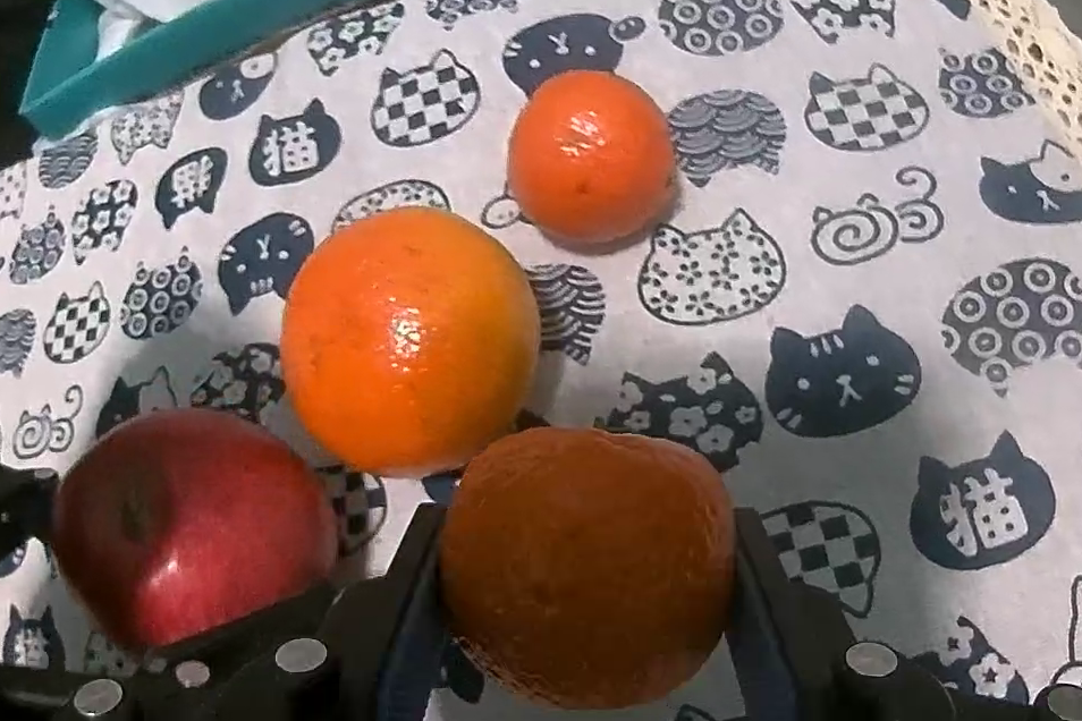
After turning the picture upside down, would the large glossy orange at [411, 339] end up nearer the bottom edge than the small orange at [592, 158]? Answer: no
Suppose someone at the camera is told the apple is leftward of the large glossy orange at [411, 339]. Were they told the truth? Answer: yes
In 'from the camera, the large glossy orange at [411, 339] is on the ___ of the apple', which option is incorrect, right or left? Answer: left
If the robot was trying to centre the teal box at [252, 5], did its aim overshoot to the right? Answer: yes
